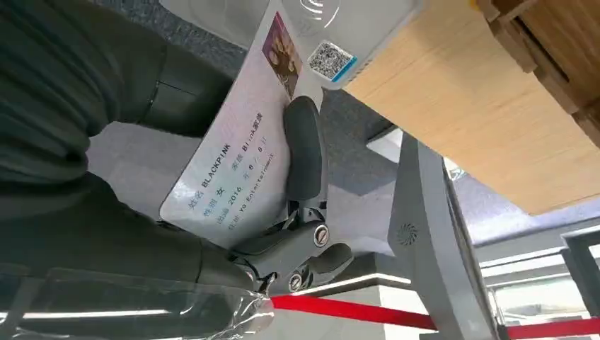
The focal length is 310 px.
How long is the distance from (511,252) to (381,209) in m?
1.53

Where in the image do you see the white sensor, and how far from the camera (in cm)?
(332, 36), 16.7 cm

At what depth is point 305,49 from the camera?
0.17 m

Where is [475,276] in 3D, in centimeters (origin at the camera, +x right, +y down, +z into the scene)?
(77.7, 46.2, 134.5)

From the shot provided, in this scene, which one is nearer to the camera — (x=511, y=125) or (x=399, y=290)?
(x=511, y=125)

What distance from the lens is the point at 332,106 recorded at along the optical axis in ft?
4.19

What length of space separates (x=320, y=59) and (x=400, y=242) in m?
1.15

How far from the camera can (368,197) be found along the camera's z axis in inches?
80.01

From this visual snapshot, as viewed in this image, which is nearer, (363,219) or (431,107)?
(431,107)

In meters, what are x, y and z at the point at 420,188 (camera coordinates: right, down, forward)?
(0.470, 0.062, 1.196)

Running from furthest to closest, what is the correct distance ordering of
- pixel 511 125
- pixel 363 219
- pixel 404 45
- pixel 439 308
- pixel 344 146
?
1. pixel 363 219
2. pixel 344 146
3. pixel 439 308
4. pixel 511 125
5. pixel 404 45

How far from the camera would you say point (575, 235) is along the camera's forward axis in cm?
257.9

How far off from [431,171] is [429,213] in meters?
0.21

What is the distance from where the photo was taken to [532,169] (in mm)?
348

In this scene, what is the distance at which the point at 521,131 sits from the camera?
0.944 ft

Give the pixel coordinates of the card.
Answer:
(234, 163)

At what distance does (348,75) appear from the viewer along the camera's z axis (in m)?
0.19

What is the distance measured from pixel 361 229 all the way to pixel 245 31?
8.272 feet

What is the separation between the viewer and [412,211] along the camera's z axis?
1203 mm
